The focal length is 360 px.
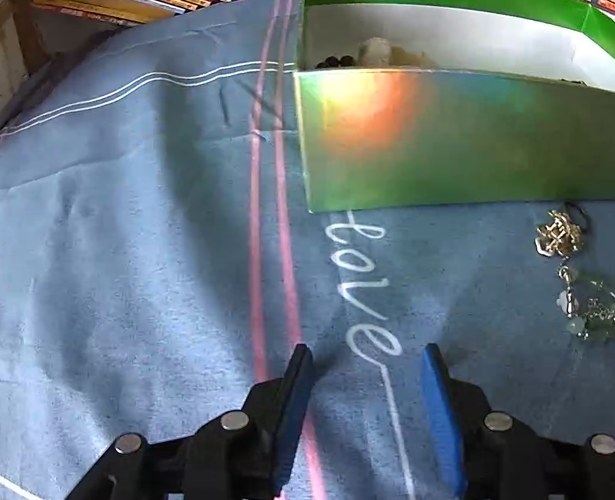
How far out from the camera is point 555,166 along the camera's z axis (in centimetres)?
13.9

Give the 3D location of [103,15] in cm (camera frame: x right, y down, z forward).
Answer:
(-29.3, -31.4, 35.7)

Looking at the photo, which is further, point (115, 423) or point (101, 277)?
point (101, 277)

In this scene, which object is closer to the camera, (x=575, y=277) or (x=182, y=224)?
(x=575, y=277)

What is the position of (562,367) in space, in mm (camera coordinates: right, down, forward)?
(101, 48, 114)

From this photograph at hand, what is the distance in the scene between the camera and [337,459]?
109 mm

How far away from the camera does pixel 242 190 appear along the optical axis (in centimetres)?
18.5

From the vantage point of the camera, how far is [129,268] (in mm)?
165

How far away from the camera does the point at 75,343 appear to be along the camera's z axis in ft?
0.472

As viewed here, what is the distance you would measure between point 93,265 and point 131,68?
24.5 centimetres

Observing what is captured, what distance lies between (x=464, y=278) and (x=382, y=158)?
0.201 ft

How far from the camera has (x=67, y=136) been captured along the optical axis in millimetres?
254

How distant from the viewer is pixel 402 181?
15.1 cm

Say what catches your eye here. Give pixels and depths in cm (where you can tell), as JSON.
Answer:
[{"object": "green stone chain", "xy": [597, 308]}, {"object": "green box", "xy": [511, 141], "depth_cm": 12.8}, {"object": "gold flower brooch", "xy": [558, 236], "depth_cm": 13.8}]

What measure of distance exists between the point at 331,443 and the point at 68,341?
0.432ft

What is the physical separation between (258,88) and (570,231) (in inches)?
8.64

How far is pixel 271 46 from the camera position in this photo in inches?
11.31

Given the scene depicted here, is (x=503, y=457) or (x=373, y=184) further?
(x=373, y=184)
